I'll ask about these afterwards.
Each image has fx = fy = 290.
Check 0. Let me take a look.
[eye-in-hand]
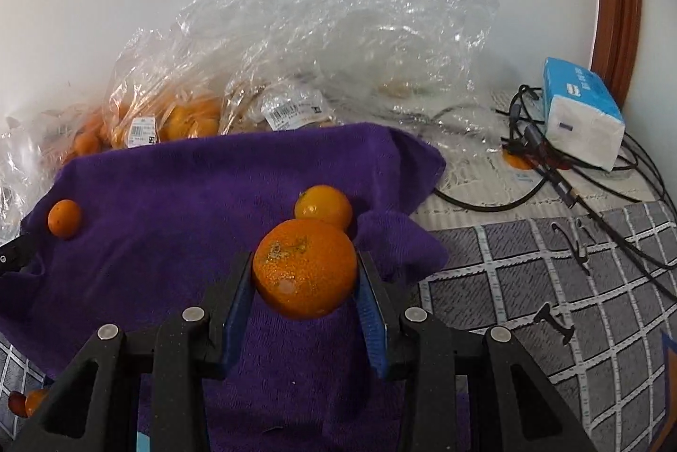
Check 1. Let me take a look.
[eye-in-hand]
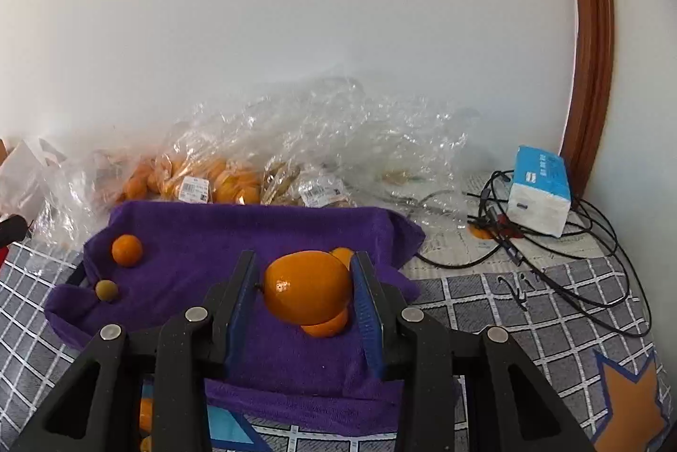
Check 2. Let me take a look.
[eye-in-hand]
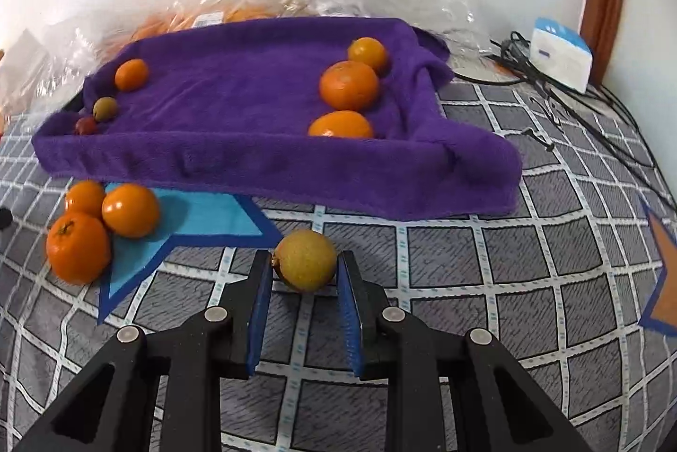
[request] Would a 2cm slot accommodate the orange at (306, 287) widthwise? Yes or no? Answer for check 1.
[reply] No
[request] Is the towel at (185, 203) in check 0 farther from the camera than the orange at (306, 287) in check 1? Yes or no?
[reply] Yes
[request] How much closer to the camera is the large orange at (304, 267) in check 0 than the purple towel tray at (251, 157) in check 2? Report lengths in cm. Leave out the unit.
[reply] 5
